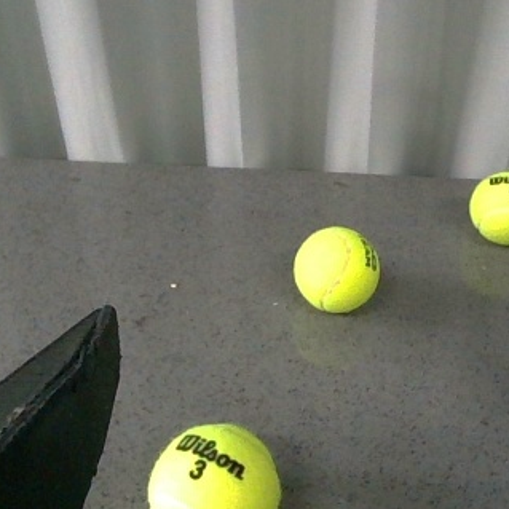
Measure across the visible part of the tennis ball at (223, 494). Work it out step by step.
True span ~ 6.8 cm
Edge pixels: (147, 494), (281, 494)
Span in pixels = 281 - 147 = 134 px
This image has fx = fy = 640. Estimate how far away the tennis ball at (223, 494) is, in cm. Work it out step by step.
Distance = focal length * true span / span in pixels = 640 * 6.8 / 134 = 32.5 cm
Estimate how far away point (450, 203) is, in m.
0.668
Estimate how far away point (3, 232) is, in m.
0.579
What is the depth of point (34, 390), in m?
0.077
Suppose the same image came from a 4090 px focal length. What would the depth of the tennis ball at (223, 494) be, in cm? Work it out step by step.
Distance = focal length * true span / span in pixels = 4090 * 6.8 / 134 = 207.6 cm
